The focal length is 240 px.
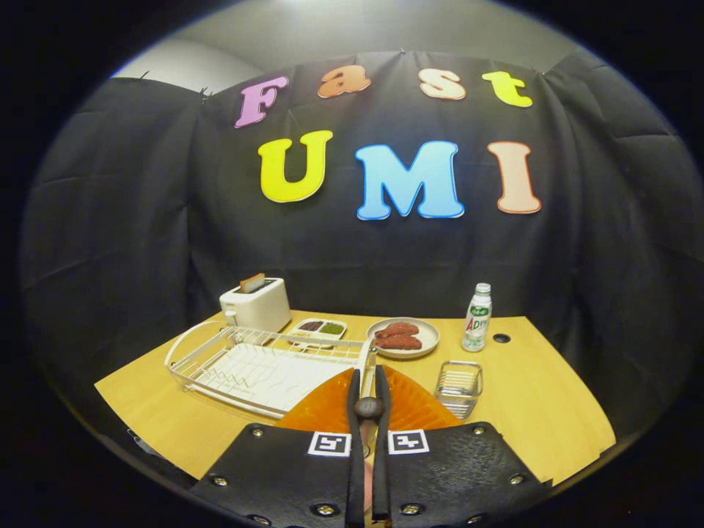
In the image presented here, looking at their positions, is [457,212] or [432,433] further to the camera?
[457,212]

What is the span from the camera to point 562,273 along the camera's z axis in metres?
0.622

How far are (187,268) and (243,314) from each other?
0.610m

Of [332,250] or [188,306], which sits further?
[188,306]

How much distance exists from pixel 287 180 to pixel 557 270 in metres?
1.056

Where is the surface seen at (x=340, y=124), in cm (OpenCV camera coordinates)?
(-5.2, -58.4, 73.7)

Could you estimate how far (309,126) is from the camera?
76.5cm

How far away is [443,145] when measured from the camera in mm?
665

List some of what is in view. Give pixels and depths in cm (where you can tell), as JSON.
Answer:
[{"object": "plate", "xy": [422, 346], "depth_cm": 58.1}, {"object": "toaster", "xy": [255, 304], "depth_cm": 59.6}, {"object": "dark spoon", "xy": [369, 405]}, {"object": "white wire dish rack", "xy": [261, 367]}, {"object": "small wire basket", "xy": [458, 387]}, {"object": "divided dish", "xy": [320, 330], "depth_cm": 68.3}]

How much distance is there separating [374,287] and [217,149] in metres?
1.000

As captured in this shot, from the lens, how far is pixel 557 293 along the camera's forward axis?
25.14 inches

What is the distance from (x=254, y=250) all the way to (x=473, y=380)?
870 mm

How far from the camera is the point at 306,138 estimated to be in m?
0.774

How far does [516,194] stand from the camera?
0.629 metres

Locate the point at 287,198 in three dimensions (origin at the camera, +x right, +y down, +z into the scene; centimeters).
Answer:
(-23.9, -27.5, 82.8)

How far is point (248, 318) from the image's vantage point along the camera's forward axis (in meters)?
0.577

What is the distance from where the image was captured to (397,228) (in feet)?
2.484

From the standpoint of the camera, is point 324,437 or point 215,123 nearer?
point 324,437
